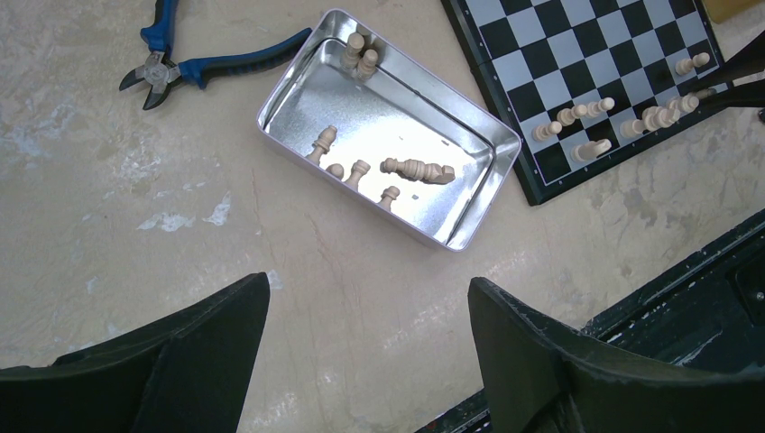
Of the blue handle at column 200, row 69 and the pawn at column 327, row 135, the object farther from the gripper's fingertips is the blue handle.
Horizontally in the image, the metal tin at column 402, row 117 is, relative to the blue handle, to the right.
